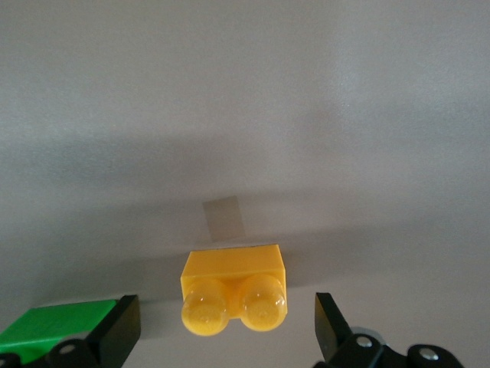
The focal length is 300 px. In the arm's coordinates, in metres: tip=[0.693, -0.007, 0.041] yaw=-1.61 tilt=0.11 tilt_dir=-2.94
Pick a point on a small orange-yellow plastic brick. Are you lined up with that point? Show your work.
Small orange-yellow plastic brick: pixel (233, 289)
Where the gripper would land: (229, 281)
Error right in the image ≈ 0.003 m
Error up in the image ≈ -0.005 m
Image right, in the arm's axes = (cos(yaw), sin(yaw)) = (cos(-1.61), sin(-1.61)) = (-0.039, -0.999)
Image up, in the arm's axes = (-sin(yaw), cos(yaw)) = (0.999, -0.039)
Move = error right × image right + error up × image up = 0.003 × (-0.039, -0.999) + (-0.005) × (0.999, -0.039) = (-0.005, -0.003) m
New position = tip + move = (0.693, -0.007) + (-0.005, -0.003) = (0.688, -0.010) m
Distance to move = √((-0.005)² + (-0.003)²) = 0.006 m
Lined up (within 0.02 m)? 0.006 < 0.02, so yes
